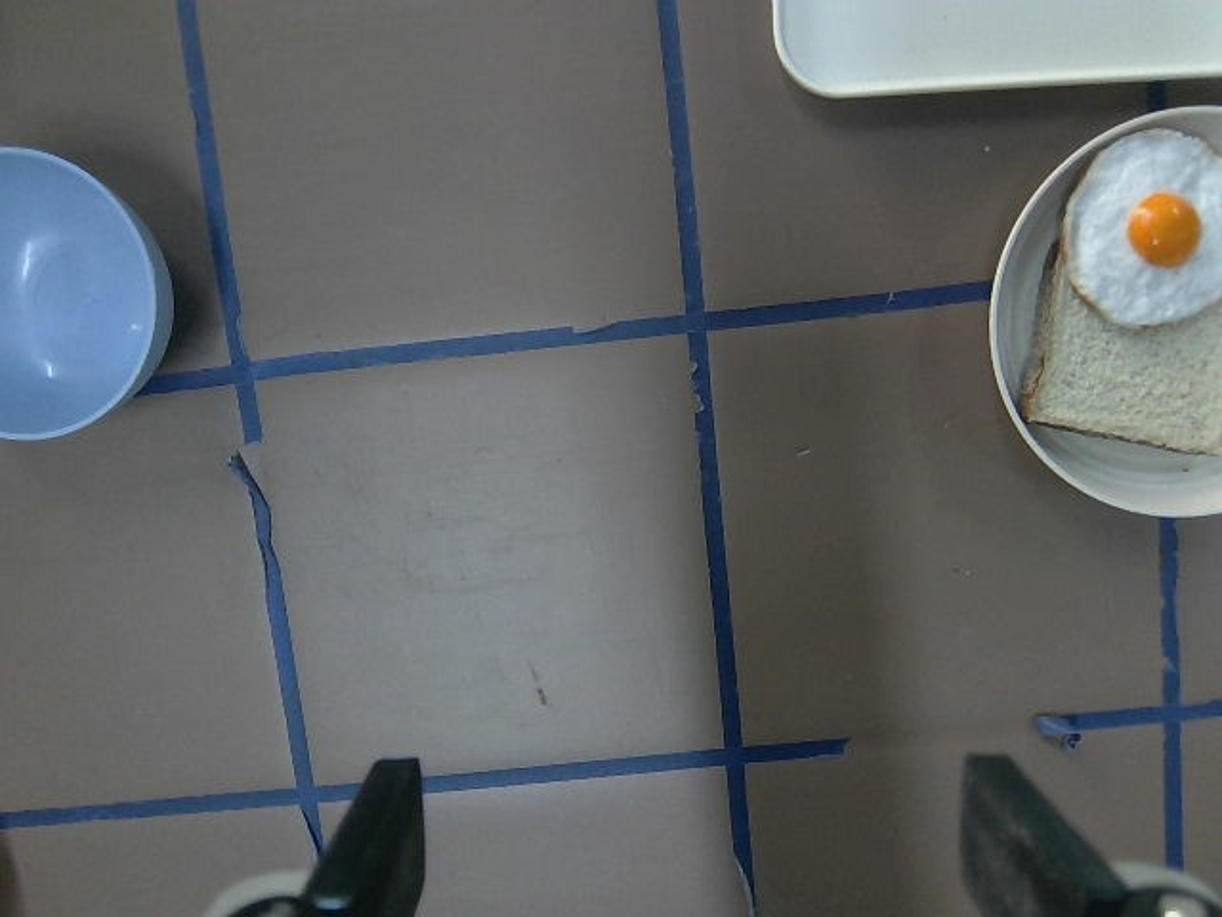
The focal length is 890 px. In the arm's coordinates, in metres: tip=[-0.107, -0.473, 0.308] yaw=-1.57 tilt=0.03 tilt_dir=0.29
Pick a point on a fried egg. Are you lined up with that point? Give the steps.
Fried egg: pixel (1142, 211)
Where the gripper would land: (650, 521)
Offset right in the image ≈ 0.236 m
Offset up in the image ≈ 0.149 m
Image right, in the arm's axes = (cos(yaw), sin(yaw)) = (cos(-1.57), sin(-1.57)) = (0.001, -1.000)
Image up, in the arm's axes = (-sin(yaw), cos(yaw)) = (1.000, 0.001)
Move = offset right × image right + offset up × image up = 0.236 × (0.001, -1.000) + 0.149 × (1.000, 0.001) = (0.149, -0.236) m
Goal = tip + move = (-0.107, -0.473) + (0.149, -0.236) = (0.042, -0.709) m
Distance to move = √(0.149² + (-0.236)²) = 0.279 m
Lined up (within 0.02 m)? 0.279 ≥ 0.02, so no
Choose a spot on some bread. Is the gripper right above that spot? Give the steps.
Bread: pixel (1110, 381)
Where the gripper would land: (650, 521)
Offset right in the image ≈ 0.229 m
Offset up in the image ≈ 0.069 m
Image right, in the arm's axes = (cos(yaw), sin(yaw)) = (cos(-1.57), sin(-1.57)) = (0.001, -1.000)
Image up, in the arm's axes = (-sin(yaw), cos(yaw)) = (1.000, 0.001)
Move = offset right × image right + offset up × image up = 0.229 × (0.001, -1.000) + 0.069 × (1.000, 0.001) = (0.069, -0.229) m
Goal = tip + move = (-0.107, -0.473) + (0.069, -0.229) = (-0.038, -0.702) m
Distance to move = √(0.069² + (-0.229)²) = 0.239 m
Lined up (within 0.02 m)? 0.239 ≥ 0.02, so no
